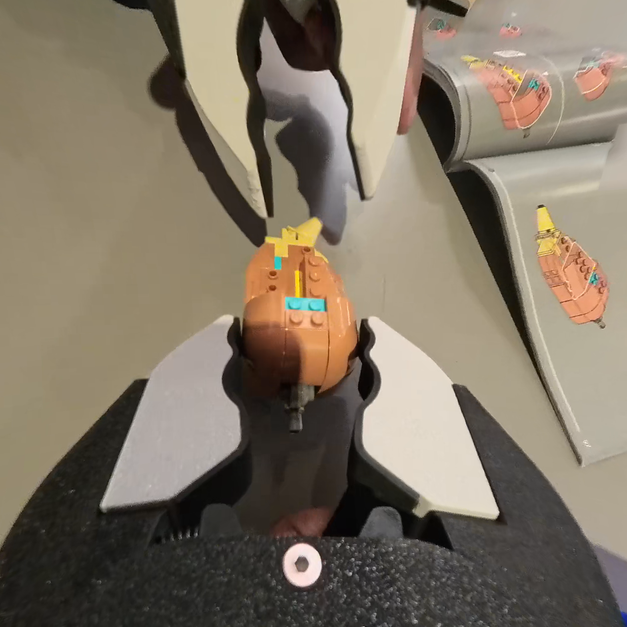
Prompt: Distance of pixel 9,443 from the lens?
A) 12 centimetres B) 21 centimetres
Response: A)

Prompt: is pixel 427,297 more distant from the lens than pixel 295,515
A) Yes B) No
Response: A)

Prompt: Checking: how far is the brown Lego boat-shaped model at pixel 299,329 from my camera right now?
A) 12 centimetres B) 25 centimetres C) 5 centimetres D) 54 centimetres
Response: A)

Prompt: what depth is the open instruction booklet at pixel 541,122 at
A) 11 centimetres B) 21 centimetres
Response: B)

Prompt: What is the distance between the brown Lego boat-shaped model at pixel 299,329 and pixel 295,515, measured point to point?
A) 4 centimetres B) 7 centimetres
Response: B)

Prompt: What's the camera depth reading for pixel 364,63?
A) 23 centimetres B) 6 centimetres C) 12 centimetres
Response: C)

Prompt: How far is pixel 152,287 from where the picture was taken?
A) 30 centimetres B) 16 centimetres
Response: B)

